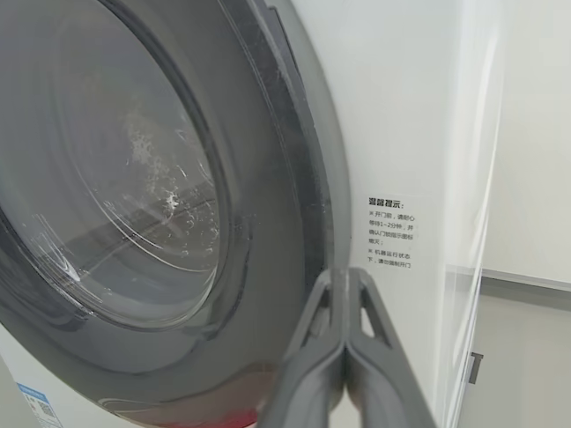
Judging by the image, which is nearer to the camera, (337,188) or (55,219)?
(337,188)

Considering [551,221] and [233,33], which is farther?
[551,221]

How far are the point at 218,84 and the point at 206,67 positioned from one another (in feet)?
0.035

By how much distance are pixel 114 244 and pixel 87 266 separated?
4.3cm

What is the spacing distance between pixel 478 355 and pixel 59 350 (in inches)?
27.18

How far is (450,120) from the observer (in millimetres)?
241

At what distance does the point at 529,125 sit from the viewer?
2.470 ft

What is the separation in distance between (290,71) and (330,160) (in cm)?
5.3

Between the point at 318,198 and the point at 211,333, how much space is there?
0.158m

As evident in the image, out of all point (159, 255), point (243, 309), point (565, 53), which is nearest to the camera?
point (243, 309)

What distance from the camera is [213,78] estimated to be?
261 mm

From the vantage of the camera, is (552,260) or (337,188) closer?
(337,188)

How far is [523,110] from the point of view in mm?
748

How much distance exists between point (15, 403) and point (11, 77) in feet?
2.214

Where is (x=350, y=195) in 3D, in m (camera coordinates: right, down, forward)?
(0.041, -0.011, 0.280)

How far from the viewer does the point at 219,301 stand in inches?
13.14

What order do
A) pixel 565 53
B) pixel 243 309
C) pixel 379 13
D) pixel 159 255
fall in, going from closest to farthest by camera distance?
1. pixel 379 13
2. pixel 243 309
3. pixel 159 255
4. pixel 565 53

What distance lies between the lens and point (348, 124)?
10.52 inches

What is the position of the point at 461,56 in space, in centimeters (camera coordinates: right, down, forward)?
(9.1, -8.1, 22.9)

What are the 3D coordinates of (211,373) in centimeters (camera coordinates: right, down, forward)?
(-6.2, 13.1, 34.7)

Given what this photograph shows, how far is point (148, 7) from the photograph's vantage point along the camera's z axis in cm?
26.3

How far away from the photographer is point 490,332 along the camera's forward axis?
0.842 m

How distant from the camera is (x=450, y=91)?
0.770ft
